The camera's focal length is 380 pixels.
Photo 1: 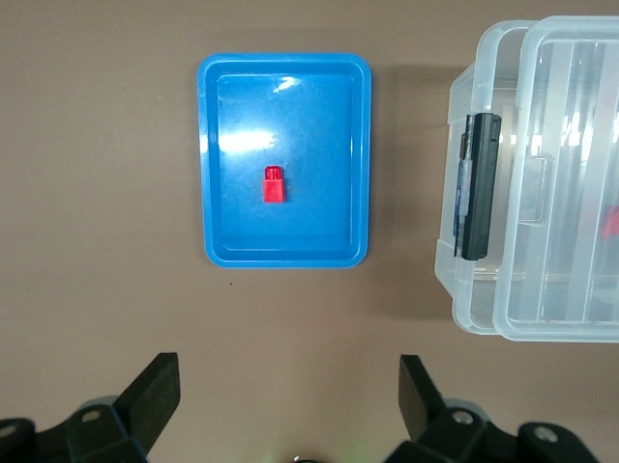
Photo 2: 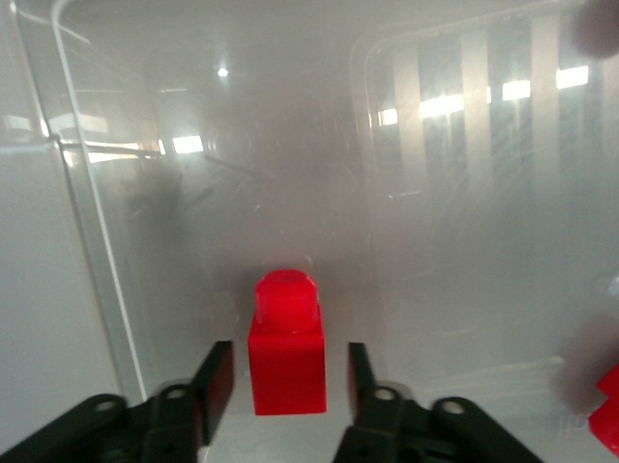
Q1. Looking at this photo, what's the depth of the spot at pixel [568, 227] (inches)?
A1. 7 inches

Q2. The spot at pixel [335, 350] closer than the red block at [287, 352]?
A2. nope

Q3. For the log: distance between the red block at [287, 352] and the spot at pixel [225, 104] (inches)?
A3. 4 inches

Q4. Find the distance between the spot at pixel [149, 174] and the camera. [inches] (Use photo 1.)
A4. 24 inches

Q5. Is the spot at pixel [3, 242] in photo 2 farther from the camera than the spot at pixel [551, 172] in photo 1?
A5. nope

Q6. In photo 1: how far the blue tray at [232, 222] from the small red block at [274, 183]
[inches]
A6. 4 inches

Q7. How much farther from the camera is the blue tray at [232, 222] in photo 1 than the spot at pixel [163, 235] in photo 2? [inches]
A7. 18 inches

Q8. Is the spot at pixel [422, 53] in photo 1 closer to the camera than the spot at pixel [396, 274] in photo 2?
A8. nope

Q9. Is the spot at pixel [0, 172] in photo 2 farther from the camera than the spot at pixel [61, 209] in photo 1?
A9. nope

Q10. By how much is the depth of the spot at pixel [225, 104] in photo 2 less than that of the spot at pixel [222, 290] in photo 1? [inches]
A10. 19 inches

